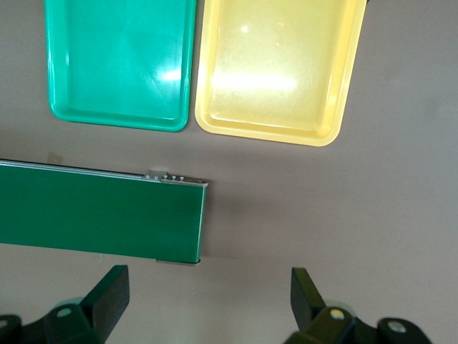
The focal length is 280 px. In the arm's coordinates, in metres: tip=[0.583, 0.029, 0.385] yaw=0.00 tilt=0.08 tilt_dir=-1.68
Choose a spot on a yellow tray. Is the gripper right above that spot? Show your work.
Yellow tray: pixel (275, 66)
Spot straight below the gripper: (225, 165)
Offset right in the image ≈ 0.095 m
Offset up in the image ≈ 0.183 m
Image right, in the arm's axes = (cos(yaw), sin(yaw)) = (cos(0.00), sin(0.00)) = (1.000, 0.000)
Image up, in the arm's axes = (-sin(yaw), cos(yaw)) = (0.000, 1.000)
Move = offset right × image right + offset up × image up = 0.095 × (1.000, 0.000) + 0.183 × (0.000, 1.000) = (0.095, 0.183) m
Target = tip + move = (0.583, 0.029) + (0.095, 0.183) = (0.678, 0.212) m
Length of the move = √(0.095² + 0.183²) = 0.206 m
Lined up (within 0.02 m)? 0.206 ≥ 0.02, so no
